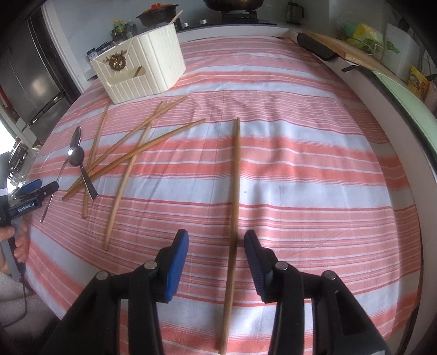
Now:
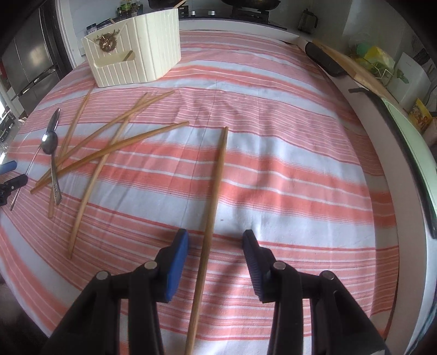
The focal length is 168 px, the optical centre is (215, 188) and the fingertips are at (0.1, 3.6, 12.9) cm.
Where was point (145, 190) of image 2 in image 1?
[175, 178]
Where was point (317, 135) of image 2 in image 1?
[319, 115]
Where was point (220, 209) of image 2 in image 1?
[243, 183]
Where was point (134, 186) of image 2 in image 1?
[165, 176]
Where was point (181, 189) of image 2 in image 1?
[207, 172]
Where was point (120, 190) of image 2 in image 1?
[152, 182]
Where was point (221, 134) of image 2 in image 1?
[234, 125]
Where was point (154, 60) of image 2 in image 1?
[163, 72]
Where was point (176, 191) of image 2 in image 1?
[203, 175]
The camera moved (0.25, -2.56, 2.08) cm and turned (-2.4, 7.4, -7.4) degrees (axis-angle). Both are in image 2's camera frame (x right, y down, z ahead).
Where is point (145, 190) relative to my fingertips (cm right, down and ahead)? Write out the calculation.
Match in image 1: (175, 178)
Lens distortion: small
Corrected for the turn = (175, 178) rotated by (2.4, -7.4, 7.4) degrees = (153, 164)
Shift in y = 164 - 190 = -26 px
Pixels from centre = 164 - 188 = -24 px
Depth = (focal length * move down - pixels from centre * move ahead) / shift = (168 * (-2.56) - (-24) * 2.08) / (-26) = (-430.08 - (-49.92)) / (-26) = -380.16 / (-26) = 14.6 cm
Right of the camera ≈ -6.5 cm
Down from the camera ≈ 0.1 cm
Offset = (right, down, depth) - fingertips = (-6.5, 0.1, 14.6) - (0.1, 3.6, 12.9) = (-6.6, -3.5, 1.7) cm
If I closed now, would that point be between the fingertips? no
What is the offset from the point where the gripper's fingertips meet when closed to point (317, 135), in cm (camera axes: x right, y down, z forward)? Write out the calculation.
Match in image 1: (319, 115)
Lens distortion: too large to triangulate
Depth by eye ≈ 18.1 cm
Right of the camera ≈ 13.2 cm
Down from the camera ≈ -6.9 cm
Offset = (right, down, depth) - fingertips = (13.2, -6.9, 18.1) - (0.1, 3.6, 12.9) = (13.1, -10.5, 5.2) cm
If I closed now, would that point be between the fingertips? no
